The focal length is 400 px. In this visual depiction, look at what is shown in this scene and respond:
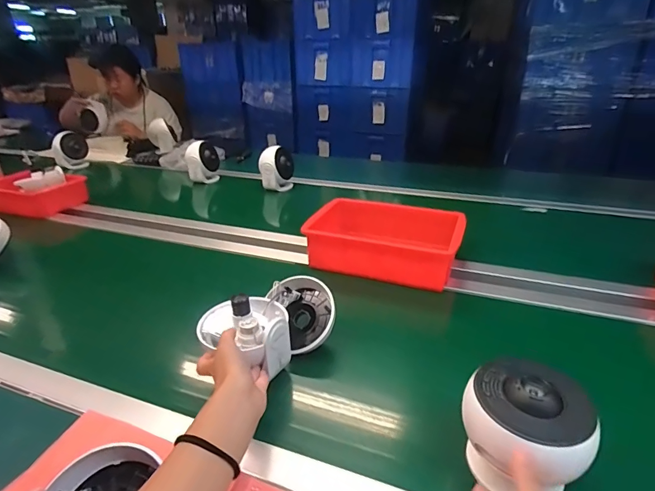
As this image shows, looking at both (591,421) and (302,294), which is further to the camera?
(302,294)

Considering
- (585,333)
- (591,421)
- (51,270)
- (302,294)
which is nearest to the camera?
(591,421)

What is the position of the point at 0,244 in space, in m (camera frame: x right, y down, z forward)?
(-0.666, -0.003, 0.809)

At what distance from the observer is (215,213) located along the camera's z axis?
1437 millimetres

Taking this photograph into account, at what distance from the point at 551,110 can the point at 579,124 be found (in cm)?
18.1

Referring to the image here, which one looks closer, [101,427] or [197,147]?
[101,427]

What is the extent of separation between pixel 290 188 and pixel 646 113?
2.111 meters

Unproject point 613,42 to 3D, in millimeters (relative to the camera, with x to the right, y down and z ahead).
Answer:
(1485, -1057, 2061)

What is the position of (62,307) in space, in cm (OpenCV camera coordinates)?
(-67.7, 15.9, 101.3)

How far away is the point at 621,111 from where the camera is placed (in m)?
2.203

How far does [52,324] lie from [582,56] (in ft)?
8.638

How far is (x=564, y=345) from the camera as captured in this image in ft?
2.589

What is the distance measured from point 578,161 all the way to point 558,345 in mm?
2075

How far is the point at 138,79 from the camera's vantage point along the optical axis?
1.948 meters

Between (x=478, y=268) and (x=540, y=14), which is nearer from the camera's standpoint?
(x=478, y=268)

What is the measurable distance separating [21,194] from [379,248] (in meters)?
0.995

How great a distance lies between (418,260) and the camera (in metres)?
0.714

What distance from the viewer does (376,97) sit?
2490 mm

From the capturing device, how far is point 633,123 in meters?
2.206

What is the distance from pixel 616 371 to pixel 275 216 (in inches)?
37.86

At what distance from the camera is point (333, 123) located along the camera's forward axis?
8.859ft

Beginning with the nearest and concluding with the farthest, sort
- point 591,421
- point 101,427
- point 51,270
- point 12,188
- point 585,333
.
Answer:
1. point 591,421
2. point 101,427
3. point 585,333
4. point 51,270
5. point 12,188

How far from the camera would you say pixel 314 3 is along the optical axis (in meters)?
2.419
